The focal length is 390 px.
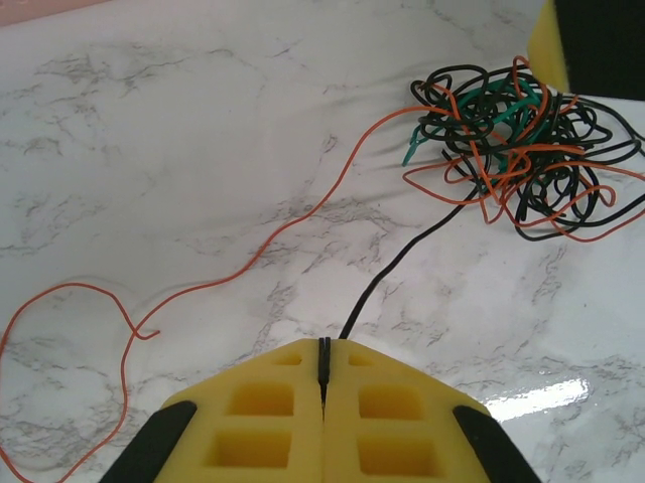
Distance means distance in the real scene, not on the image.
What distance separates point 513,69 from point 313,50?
13.0 centimetres

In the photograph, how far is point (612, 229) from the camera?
249 mm

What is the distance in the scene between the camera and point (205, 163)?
0.255 metres

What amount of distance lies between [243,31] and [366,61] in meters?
0.086

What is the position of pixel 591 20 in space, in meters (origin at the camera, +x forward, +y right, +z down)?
(0.132, 0.092, -0.075)

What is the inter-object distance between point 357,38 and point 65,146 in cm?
20.7

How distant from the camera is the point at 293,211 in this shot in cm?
25.1

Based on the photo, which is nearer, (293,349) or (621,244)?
(293,349)

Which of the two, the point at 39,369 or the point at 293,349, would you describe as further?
the point at 39,369

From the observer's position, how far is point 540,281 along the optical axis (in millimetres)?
246

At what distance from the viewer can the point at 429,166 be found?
25.4 centimetres

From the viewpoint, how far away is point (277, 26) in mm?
264

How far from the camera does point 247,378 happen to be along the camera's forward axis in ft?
0.238

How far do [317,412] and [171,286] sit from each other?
0.673ft

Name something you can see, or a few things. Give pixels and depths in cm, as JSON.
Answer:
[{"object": "marble worktop", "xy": [182, 141], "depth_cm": 25.6}]

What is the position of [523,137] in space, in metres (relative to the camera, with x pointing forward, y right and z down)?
(0.240, 0.125, -0.064)

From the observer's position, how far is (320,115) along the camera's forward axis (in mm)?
257
